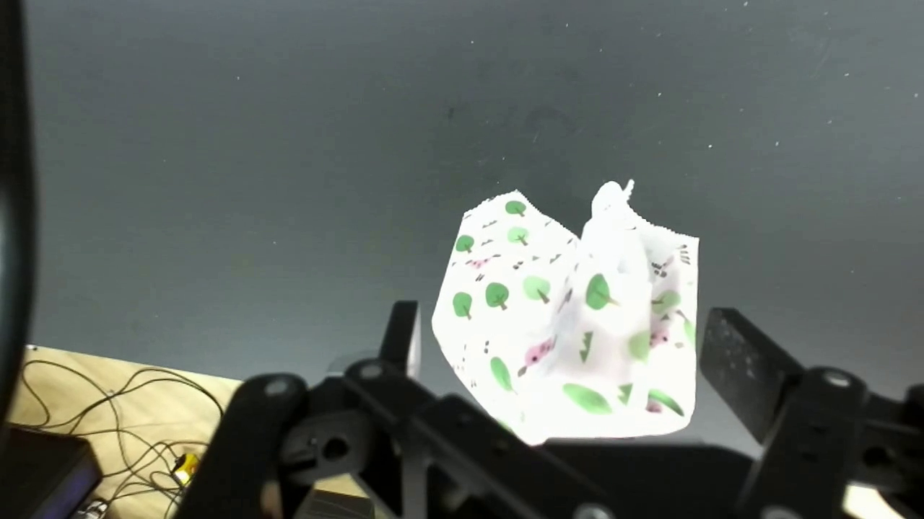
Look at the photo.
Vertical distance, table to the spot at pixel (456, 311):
18.7 centimetres
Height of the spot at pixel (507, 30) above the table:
0.0 centimetres
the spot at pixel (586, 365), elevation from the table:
25.2 centimetres
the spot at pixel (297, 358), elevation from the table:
0.0 centimetres
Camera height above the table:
40.0 centimetres
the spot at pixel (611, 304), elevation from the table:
23.6 centimetres
